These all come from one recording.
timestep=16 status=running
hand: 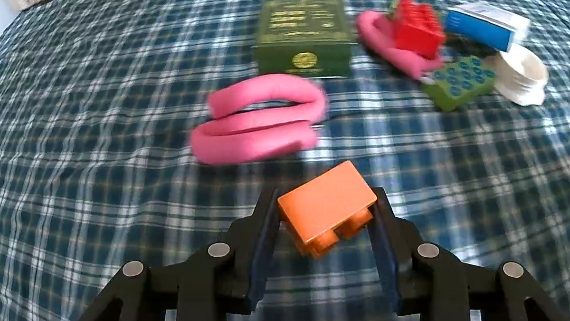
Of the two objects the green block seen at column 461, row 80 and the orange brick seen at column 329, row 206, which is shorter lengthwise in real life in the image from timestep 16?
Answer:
The orange brick
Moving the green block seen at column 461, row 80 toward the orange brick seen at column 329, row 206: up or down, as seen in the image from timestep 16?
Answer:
Down
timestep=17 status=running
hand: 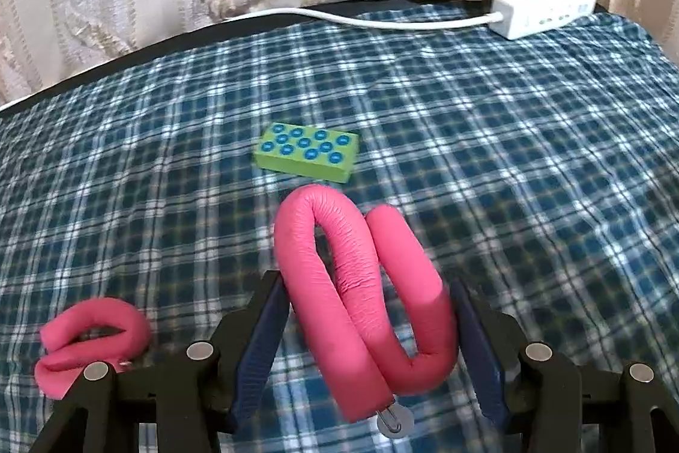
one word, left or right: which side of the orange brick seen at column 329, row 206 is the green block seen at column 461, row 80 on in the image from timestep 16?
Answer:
Right
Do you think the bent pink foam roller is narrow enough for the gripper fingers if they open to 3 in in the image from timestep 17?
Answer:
Yes
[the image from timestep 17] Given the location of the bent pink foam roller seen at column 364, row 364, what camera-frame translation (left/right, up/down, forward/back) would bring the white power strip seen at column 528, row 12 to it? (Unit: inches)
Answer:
6.6 in left, 8.9 in down, 9.3 in back
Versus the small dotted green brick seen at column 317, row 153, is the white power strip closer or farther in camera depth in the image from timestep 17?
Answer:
Farther
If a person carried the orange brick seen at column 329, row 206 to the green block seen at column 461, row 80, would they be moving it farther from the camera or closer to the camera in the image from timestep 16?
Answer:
Farther
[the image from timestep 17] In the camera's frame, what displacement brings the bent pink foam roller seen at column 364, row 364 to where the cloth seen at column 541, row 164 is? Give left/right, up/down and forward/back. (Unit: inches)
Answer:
4.6 in right, 2.5 in up, 5.4 in forward
